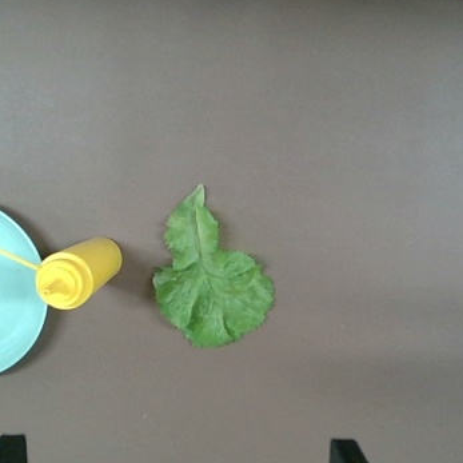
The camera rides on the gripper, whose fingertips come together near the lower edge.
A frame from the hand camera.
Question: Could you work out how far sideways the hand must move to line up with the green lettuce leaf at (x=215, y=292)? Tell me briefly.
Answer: Probably 1.3 centimeters right.

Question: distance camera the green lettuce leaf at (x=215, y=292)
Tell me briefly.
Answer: Roughly 55.5 centimeters.

